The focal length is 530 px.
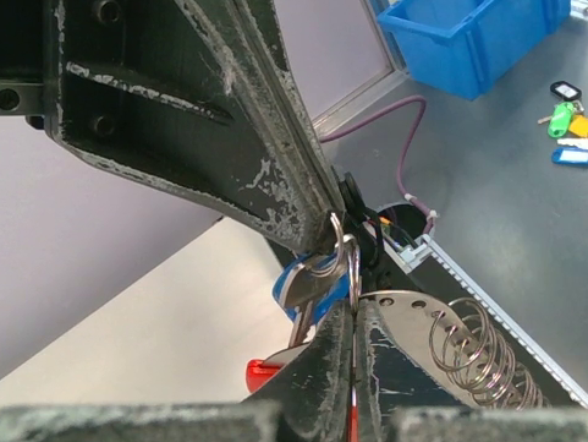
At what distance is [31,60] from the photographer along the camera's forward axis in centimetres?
15.7

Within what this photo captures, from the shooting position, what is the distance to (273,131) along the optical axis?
125mm

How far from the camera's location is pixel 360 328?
11.8cm

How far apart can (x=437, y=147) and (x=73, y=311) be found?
0.620m

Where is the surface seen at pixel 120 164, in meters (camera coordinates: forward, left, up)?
(0.149, 0.046, 0.015)

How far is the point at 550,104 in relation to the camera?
0.624m

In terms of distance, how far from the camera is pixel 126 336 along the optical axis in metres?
0.744

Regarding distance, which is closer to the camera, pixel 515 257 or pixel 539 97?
pixel 515 257

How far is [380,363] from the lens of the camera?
95 millimetres

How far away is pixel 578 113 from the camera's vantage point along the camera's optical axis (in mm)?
589

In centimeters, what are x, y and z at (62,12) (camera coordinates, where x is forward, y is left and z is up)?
(14.0, 5.6, 5.1)

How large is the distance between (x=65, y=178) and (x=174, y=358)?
29.8 cm

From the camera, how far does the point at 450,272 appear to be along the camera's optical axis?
1.764 feet

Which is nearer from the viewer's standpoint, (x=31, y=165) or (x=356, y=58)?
(x=31, y=165)

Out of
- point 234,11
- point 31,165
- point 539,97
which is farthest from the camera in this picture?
point 31,165

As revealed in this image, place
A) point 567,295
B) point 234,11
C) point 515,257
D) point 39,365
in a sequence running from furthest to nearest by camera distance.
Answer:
point 39,365 → point 515,257 → point 567,295 → point 234,11

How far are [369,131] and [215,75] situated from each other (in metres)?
0.658

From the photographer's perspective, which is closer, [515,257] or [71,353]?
[515,257]

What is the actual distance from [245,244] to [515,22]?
46.7cm

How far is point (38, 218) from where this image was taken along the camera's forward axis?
0.786m

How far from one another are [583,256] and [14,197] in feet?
2.347

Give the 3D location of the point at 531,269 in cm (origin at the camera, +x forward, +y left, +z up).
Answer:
(49.3, -23.5, -4.8)

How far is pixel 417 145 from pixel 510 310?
0.958ft
